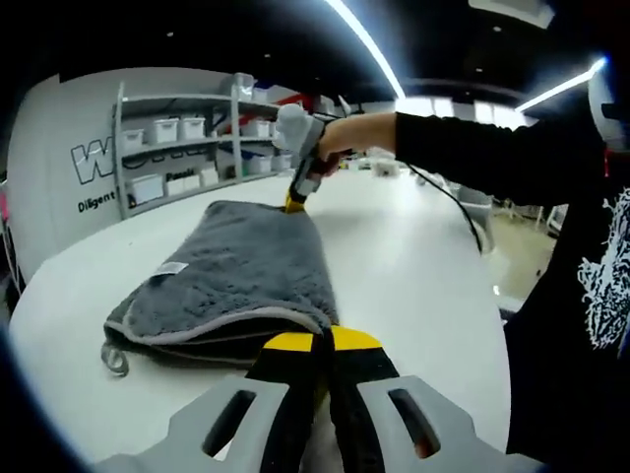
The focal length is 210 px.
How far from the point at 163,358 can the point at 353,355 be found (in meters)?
0.13

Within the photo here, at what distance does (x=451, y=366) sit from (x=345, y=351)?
74 mm

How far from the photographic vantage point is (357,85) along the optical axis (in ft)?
13.13

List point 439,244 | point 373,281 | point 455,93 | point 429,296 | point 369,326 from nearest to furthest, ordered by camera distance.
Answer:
point 369,326 < point 429,296 < point 373,281 < point 439,244 < point 455,93

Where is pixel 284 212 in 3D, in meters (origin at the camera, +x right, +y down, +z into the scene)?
(-0.059, -0.041, 0.362)

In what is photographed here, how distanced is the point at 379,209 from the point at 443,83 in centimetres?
520.1

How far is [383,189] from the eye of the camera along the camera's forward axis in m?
0.66

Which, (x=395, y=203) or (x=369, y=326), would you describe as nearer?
(x=369, y=326)

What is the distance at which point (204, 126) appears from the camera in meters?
2.36

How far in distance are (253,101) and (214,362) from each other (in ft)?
10.23

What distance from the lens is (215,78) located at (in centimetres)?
223.8

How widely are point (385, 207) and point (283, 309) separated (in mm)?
377

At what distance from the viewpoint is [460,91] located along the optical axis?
332.4 cm

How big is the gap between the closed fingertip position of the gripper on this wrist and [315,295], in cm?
2.3

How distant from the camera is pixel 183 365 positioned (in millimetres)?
97

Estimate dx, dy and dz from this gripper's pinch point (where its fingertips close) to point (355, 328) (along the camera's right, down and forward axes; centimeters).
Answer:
(2.9, 1.4, 1.0)

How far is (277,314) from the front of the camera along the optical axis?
0.10m

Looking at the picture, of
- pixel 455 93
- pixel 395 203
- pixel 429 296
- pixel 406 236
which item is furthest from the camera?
pixel 455 93

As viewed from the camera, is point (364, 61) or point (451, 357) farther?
point (364, 61)

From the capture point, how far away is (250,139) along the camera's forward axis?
8.259 ft

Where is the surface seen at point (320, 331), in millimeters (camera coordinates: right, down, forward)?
(1, 51, 102)

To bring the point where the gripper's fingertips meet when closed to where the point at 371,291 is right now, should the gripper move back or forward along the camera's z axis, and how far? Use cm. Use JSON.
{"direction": "forward", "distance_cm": 4.9}

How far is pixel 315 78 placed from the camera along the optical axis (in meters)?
3.48

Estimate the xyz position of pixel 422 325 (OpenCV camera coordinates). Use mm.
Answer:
(75, 64, 126)

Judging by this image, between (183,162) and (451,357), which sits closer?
(451,357)

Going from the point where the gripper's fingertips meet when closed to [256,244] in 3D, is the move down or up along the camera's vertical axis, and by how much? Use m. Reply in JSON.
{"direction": "up", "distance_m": 0.040}

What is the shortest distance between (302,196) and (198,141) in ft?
7.12
